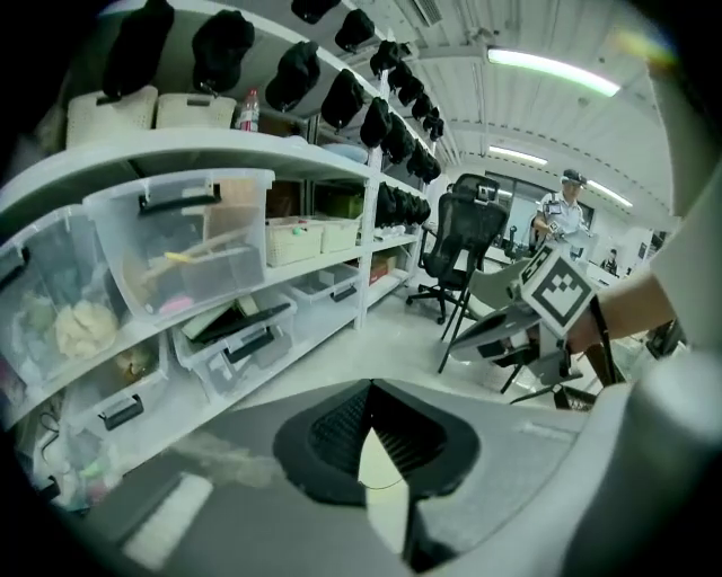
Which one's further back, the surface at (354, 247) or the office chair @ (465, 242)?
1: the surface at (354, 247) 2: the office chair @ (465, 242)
2: the office chair @ (465, 242)
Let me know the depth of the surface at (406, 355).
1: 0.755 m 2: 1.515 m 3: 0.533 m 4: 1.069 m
4: 1.069 m
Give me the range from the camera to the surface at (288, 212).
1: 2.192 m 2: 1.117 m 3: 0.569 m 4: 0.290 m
2: 1.117 m
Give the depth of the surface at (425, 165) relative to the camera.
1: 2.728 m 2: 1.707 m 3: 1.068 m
3: 1.068 m
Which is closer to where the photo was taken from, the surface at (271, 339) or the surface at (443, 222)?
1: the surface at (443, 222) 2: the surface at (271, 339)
2: the surface at (271, 339)
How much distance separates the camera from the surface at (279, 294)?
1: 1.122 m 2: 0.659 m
2: 0.659 m
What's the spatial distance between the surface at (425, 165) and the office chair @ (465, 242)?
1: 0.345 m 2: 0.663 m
2: 0.663 m
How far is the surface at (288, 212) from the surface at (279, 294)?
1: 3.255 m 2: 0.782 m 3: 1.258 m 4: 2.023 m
2: 0.782 m
